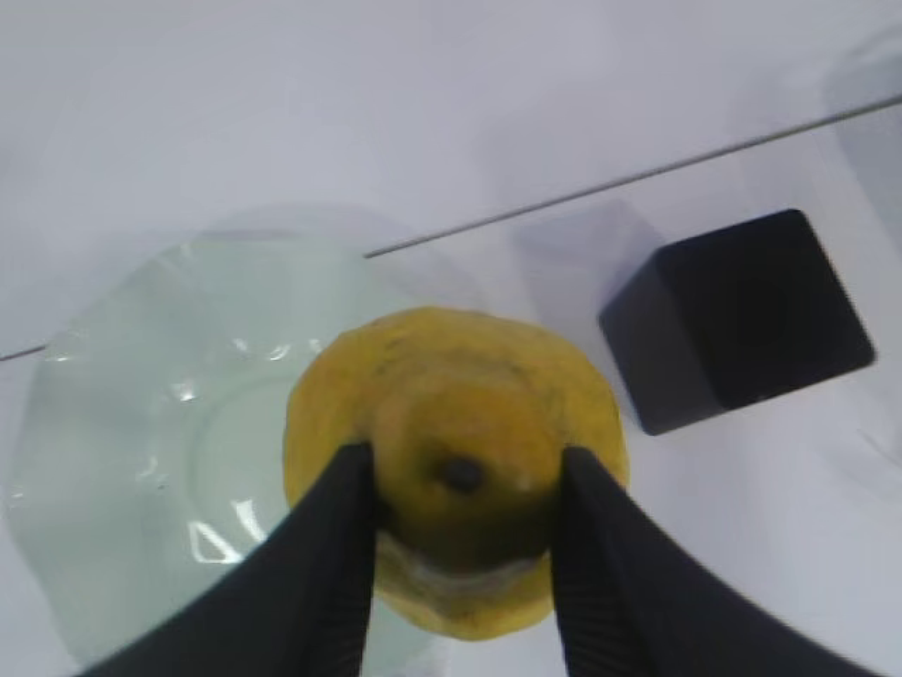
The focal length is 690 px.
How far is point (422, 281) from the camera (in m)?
0.403
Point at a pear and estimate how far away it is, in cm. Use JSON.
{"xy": [451, 437], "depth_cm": 10.4}
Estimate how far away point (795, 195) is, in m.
0.430
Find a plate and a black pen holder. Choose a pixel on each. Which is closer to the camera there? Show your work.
Plate: at (114, 437), depth ≈ 34.7 cm
Black pen holder: at (740, 318), depth ≈ 29.8 cm
Compare the depths: 29.8 < 34.7
Closer: black pen holder
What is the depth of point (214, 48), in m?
0.439
